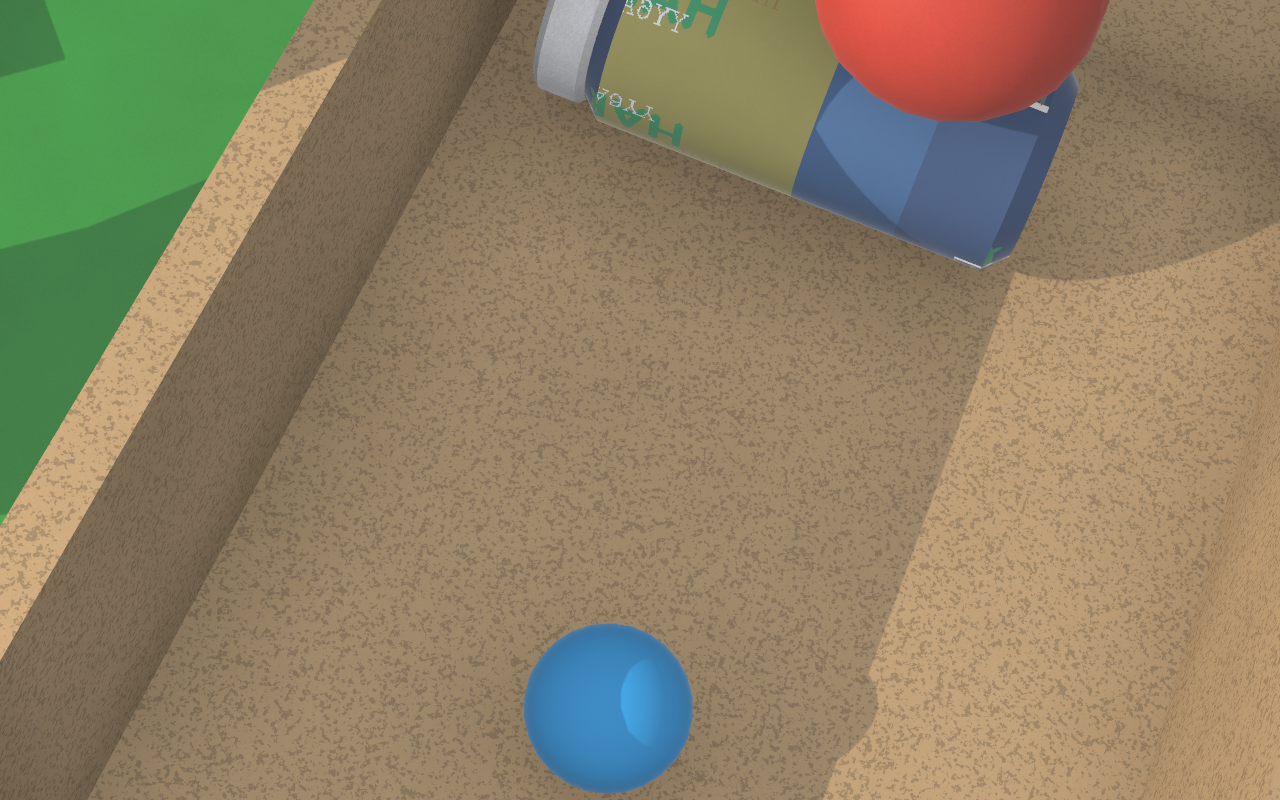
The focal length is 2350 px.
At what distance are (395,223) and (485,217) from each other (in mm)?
25

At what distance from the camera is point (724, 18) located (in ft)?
1.998

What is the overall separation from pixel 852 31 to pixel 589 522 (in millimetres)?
141

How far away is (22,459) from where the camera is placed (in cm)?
59.2

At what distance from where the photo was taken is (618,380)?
0.621 m

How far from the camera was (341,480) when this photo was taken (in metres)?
0.597

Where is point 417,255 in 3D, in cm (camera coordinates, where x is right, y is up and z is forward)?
(-6.0, 3.9, 63.2)

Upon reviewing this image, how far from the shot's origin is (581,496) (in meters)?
0.603

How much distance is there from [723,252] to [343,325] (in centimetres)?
10.6

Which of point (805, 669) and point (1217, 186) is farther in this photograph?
point (1217, 186)

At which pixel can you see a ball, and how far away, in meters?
[608, 708], 0.536 meters

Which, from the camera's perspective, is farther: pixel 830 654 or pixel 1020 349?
pixel 1020 349

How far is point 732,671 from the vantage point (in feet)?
1.920

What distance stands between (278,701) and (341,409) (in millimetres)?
81

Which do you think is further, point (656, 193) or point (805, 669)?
point (656, 193)

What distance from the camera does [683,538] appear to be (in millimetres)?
601

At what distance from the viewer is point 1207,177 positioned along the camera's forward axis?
0.677 meters

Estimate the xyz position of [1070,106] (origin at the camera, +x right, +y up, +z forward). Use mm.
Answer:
(112, 76, 613)
